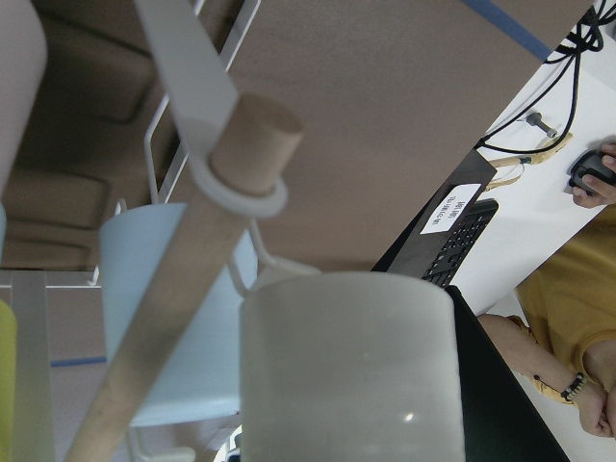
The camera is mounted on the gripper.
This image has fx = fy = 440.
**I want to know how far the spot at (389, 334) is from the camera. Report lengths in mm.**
120 mm or so.

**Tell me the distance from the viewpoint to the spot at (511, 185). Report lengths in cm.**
The depth is 69 cm.

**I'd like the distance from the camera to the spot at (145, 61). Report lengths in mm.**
It's about 230 mm away.

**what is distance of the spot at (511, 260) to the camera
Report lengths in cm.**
93 cm from the camera.

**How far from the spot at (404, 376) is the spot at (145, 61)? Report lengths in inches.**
Best guess: 8 in.

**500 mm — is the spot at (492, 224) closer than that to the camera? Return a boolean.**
false

